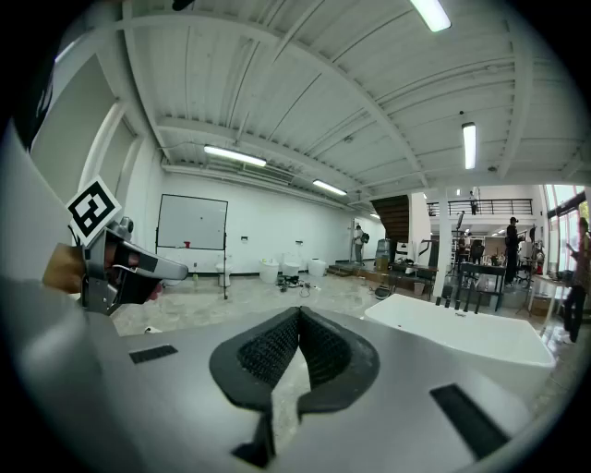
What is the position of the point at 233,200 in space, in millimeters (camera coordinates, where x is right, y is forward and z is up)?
(-1869, 3775, 1035)

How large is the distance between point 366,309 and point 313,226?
3.496 m

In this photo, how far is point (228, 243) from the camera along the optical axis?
3.730 metres

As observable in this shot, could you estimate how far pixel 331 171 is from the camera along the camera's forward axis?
333.5 cm

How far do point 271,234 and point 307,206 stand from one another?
1766 millimetres

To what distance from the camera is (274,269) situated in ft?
11.786

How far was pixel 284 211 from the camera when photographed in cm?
463.5

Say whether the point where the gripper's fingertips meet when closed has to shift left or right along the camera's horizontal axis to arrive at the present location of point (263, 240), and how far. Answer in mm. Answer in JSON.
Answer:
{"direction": "left", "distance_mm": 1051}

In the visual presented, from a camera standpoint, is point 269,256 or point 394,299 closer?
point 394,299

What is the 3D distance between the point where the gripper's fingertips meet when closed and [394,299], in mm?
1738

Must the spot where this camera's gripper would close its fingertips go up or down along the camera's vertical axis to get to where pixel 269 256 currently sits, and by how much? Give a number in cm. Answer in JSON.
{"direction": "down", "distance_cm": 57.6}

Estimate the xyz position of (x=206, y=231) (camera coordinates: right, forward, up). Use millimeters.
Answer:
(-1738, 2387, 100)

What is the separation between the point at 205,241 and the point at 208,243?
0.063 m

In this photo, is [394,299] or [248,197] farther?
[248,197]

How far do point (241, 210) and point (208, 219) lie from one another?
1.569 meters

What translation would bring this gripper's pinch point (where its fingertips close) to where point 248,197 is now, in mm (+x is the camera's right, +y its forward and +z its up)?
(-1467, 3902, 1243)

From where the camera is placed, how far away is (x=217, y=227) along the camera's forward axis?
2.491 meters

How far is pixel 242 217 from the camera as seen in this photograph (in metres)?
3.922

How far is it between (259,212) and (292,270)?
2.024m

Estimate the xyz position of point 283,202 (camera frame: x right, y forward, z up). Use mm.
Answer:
(-462, 4609, 1140)

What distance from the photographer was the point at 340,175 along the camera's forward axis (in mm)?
3498

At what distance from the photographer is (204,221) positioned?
2372mm

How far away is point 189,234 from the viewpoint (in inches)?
88.23

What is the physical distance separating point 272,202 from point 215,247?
8.081 feet
